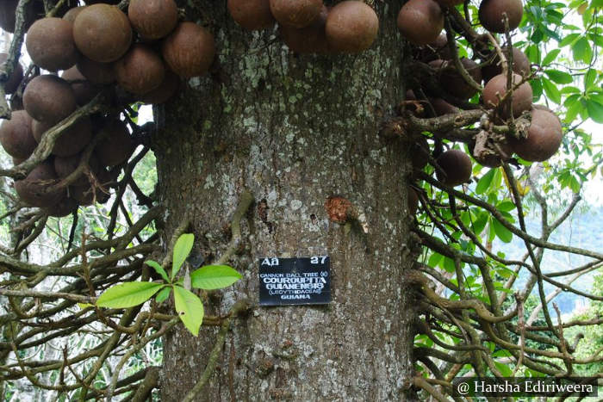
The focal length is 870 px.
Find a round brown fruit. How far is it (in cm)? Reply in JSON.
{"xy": [66, 137], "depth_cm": 263.9}
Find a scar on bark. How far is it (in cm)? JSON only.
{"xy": [345, 212], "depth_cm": 252.9}
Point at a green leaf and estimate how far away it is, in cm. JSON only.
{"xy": [127, 294], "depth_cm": 203.8}
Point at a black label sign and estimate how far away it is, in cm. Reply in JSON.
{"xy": [295, 281], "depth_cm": 249.5}
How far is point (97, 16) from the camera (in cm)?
237.6
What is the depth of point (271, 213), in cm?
253.4
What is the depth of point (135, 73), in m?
2.452
